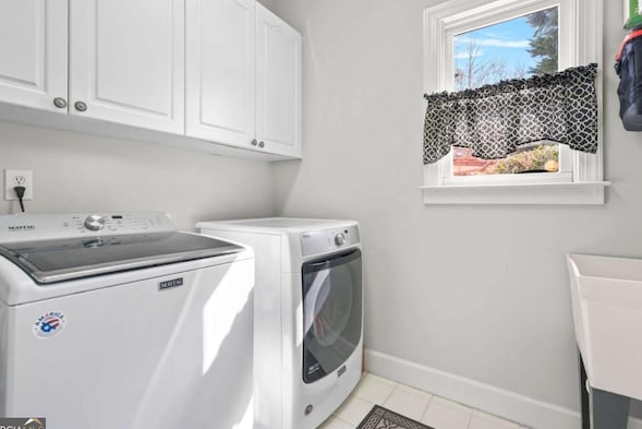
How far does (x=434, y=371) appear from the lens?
1835mm

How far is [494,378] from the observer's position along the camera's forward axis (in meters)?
1.67

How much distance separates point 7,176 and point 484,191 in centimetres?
218

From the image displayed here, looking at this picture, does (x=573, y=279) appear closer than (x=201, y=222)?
Yes

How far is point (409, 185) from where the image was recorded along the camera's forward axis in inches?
74.1

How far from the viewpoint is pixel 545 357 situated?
1.54 metres

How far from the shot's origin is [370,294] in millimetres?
2058

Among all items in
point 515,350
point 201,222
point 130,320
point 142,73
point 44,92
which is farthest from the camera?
point 201,222

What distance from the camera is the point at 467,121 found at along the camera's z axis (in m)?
1.66

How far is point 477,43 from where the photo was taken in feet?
5.77

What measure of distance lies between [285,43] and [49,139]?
1.49 meters

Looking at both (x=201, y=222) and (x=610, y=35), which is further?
(x=201, y=222)

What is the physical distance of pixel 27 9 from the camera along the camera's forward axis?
1.02m

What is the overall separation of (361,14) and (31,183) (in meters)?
2.06

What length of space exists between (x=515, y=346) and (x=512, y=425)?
0.39 meters

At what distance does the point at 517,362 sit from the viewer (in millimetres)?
1609

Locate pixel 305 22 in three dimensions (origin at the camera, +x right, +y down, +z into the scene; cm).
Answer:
(-12, -146, 227)

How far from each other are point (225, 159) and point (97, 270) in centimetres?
134

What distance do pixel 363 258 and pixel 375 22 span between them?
1.57 metres

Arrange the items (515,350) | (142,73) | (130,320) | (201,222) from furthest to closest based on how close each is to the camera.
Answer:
(201,222)
(515,350)
(142,73)
(130,320)

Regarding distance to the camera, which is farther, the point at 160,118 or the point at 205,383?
the point at 160,118

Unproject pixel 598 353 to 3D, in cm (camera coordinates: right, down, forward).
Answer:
(90, 45, 98)

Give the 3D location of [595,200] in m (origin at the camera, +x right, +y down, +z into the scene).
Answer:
(1.26, -0.07, 1.37)
